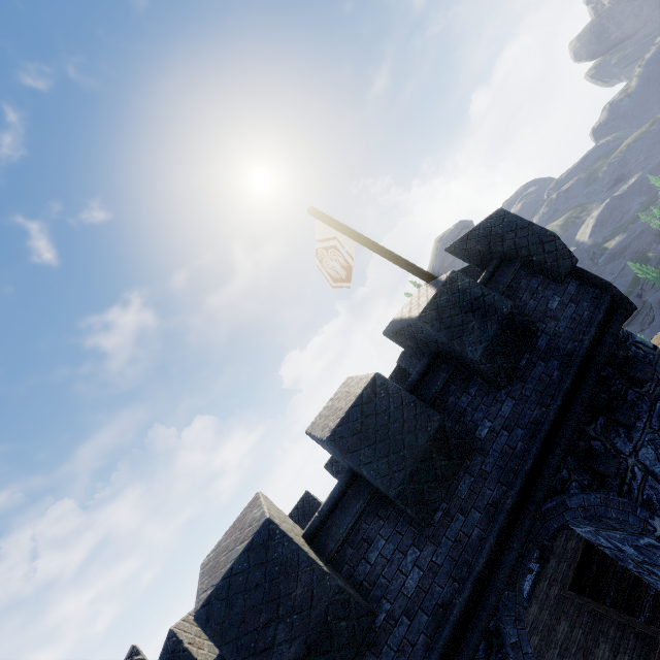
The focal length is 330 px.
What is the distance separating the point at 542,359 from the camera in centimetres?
584

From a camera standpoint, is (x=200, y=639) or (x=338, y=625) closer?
(x=338, y=625)

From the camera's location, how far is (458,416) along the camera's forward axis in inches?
214

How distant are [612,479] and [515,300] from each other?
3336 millimetres

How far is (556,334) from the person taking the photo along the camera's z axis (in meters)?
6.04

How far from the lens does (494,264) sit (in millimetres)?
6773

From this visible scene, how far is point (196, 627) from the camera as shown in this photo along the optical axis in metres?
6.62

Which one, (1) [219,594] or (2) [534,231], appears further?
(2) [534,231]

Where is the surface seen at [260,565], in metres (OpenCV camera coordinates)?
(-0.88, 2.96, 4.15)

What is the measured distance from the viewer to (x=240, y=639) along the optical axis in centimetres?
384

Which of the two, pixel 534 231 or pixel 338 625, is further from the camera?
pixel 534 231

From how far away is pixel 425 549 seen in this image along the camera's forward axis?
4.63 meters

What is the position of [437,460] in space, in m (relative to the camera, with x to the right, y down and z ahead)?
(1.55, 1.88, 4.76)

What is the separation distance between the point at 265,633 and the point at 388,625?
1590 millimetres

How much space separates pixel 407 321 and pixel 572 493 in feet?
12.5

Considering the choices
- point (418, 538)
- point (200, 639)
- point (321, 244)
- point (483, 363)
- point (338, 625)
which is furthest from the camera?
point (321, 244)

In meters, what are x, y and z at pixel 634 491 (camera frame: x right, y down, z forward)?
(4.93, 2.61, 5.34)

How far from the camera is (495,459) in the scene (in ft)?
16.8

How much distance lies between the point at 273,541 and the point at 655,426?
21.9ft

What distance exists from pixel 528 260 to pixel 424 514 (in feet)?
17.2

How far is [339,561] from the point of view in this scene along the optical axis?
4586 mm

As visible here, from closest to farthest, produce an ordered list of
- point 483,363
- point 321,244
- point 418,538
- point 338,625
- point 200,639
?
point 338,625 < point 418,538 < point 483,363 < point 200,639 < point 321,244

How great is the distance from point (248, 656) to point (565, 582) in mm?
10869
